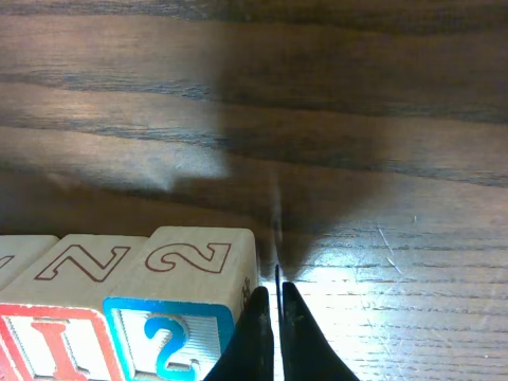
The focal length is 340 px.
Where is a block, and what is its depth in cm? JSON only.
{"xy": [174, 307], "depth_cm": 7.4}
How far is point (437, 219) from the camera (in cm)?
8.8
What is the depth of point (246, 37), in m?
0.08
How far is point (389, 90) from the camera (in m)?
0.08
